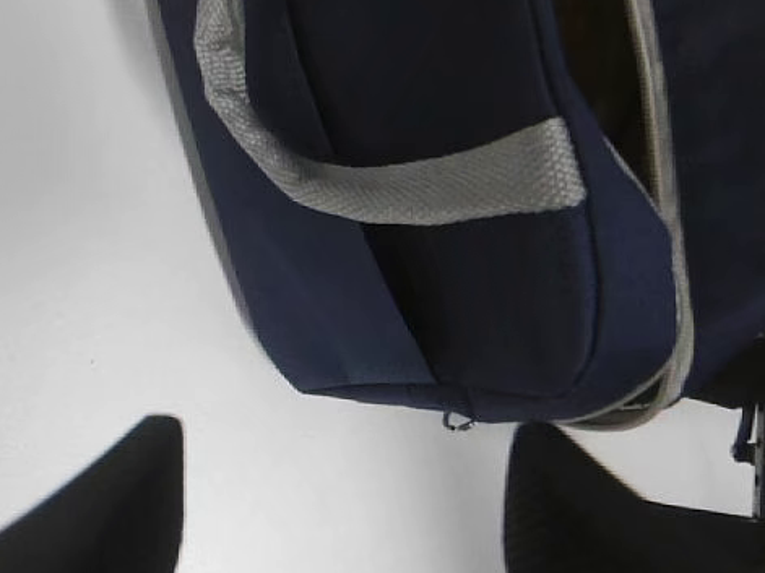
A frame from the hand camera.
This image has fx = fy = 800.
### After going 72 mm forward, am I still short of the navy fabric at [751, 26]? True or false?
True.

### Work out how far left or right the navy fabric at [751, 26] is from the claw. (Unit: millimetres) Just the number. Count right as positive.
107

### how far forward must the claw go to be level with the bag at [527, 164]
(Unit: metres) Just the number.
0.06

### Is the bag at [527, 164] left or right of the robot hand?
right

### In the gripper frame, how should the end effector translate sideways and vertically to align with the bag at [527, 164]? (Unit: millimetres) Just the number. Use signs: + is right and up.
[35, 38]

